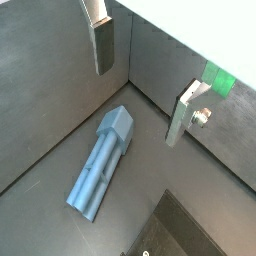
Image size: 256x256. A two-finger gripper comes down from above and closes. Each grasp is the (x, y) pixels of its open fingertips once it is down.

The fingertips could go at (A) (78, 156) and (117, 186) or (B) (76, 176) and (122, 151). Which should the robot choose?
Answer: A

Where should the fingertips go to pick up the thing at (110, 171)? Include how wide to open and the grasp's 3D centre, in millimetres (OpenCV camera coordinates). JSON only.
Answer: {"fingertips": [[87, 150], [115, 171]], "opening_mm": 64, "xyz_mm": [-44, 44, 289]}

